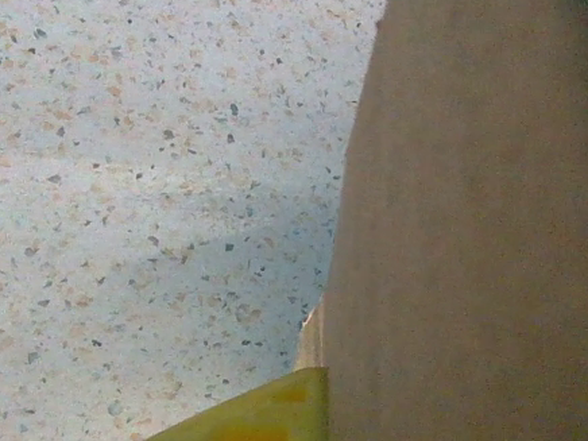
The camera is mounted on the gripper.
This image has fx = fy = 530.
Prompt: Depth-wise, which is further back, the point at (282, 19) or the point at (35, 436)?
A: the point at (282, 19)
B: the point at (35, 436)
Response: A

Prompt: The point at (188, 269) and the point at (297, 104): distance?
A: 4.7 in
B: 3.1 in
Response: B

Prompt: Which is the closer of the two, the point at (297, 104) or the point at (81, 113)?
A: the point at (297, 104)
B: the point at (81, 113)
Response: B

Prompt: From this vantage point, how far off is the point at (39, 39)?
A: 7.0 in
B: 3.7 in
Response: A

